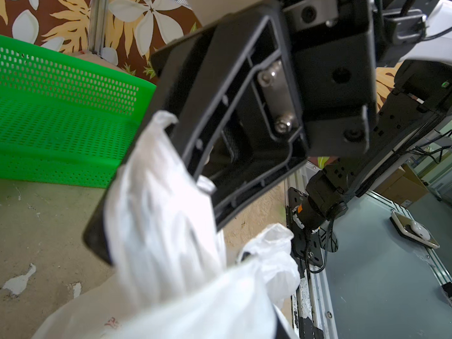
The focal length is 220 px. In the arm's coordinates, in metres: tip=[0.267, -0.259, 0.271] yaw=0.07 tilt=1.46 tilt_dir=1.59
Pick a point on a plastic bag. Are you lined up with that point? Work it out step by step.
Plastic bag: at (195, 295)
Spot straight below the gripper: below the picture
Offset right in the picture ≈ -0.022 m
Offset up in the picture ≈ -0.026 m, after correcting for the viewing angle (in raw pixels, the point is above the landing spot)
Picture right, in the arm's axes = (cos(yaw), sin(yaw)) = (cos(0.07), sin(0.07)) = (0.998, 0.070)
Picture up, in the arm's axes = (-sin(yaw), cos(yaw)) = (-0.070, 0.998)
Move = offset right * picture right + offset up * picture up = -0.022 * (0.998, 0.070) + (-0.026) * (-0.070, 0.998) = (-0.020, -0.027) m
New position = tip + move = (0.267, -0.259) + (-0.020, -0.027) = (0.247, -0.286) m
Length of the move = sqrt((-0.020)^2 + (-0.027)^2) = 0.034 m
Lined up (within 0.02 m)? 0.034 >= 0.02, so no
